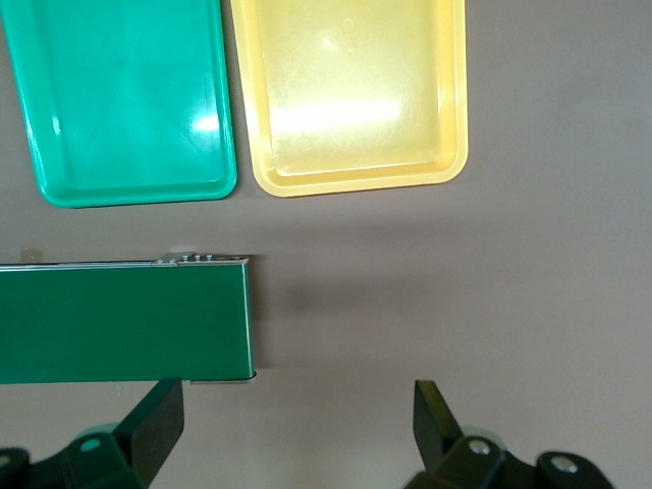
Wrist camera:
Question: Work out which of the spot at <208, 431> and the spot at <205, 63> is closer to the camera.
Answer: Of the spot at <208, 431> and the spot at <205, 63>, the lower depth value goes to the spot at <205, 63>.

Question: the depth at the spot at <263, 249>?
Answer: The z-distance from the camera to the spot at <263, 249> is 53.1 cm.

Question: Looking at this photo, what's the depth of the yellow tray at <351, 82>?
Answer: By my estimate, the yellow tray at <351, 82> is 48.8 cm from the camera.

Question: Find which of the spot at <571, 44> and the spot at <509, 439> lies farther from the camera.
Answer: Between the spot at <509, 439> and the spot at <571, 44>, the one that lies farther from the camera is the spot at <509, 439>.

Question: What's the range from the camera to the green tray at <122, 92>?
Answer: Looking through the camera, the green tray at <122, 92> is about 49.1 cm away.

Question: Distance of the spot at <257, 345> from the lens?
Answer: The camera's distance to the spot at <257, 345> comes out to 55.9 cm.

Question: Where along the depth axis is the spot at <38, 341>, counting from the camera?
Answer: The spot at <38, 341> sits 48.4 cm from the camera.

Question: Estimate, in the real 3D scene, the distance from the green tray at <122, 92> to the yellow tray at <351, 82>.
Answer: The distance of the green tray at <122, 92> from the yellow tray at <351, 82> is about 28.8 cm.

